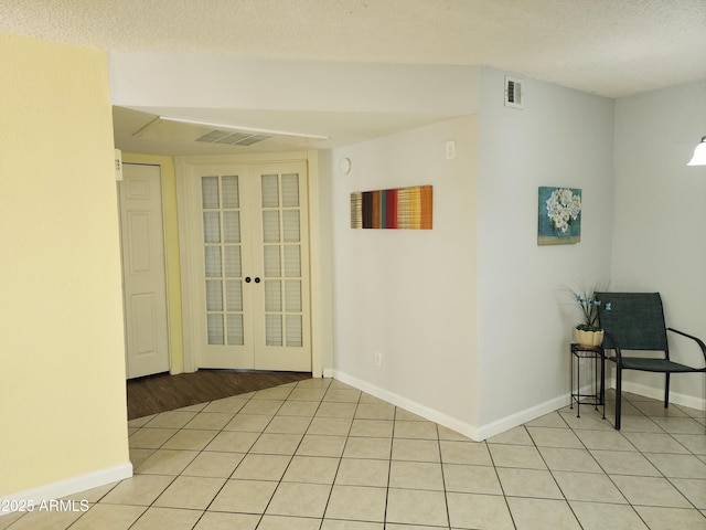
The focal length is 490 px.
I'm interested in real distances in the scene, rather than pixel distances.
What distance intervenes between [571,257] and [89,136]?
3.28 m

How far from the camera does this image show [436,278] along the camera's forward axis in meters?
3.36

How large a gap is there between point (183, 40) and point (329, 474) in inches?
96.8

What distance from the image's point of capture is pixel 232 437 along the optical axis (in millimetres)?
3248

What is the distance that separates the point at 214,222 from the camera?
4645 mm

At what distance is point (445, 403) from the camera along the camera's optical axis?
3385 millimetres

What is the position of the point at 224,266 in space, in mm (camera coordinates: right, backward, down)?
(-1232, -4668, 16)

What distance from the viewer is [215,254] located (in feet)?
15.4

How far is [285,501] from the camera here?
2496mm

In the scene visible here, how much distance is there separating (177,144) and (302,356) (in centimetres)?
215

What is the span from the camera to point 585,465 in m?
2.83

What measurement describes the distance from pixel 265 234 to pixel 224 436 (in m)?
1.95

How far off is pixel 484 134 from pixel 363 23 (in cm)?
111

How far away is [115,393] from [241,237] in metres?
2.17

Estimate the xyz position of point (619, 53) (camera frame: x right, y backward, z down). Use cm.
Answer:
(157, -287, -124)

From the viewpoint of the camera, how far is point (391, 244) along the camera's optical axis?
3725 mm

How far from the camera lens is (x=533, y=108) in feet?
10.9

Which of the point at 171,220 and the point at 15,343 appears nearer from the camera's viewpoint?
the point at 15,343

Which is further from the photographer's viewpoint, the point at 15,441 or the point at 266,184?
the point at 266,184

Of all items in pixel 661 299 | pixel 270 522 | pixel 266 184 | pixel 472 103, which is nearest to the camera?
pixel 270 522

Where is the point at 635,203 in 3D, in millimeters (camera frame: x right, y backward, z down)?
(2237, -3852, -484)

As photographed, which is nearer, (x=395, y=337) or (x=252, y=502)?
(x=252, y=502)

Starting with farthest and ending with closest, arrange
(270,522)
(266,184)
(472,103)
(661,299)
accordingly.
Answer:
(266,184) > (661,299) > (472,103) > (270,522)
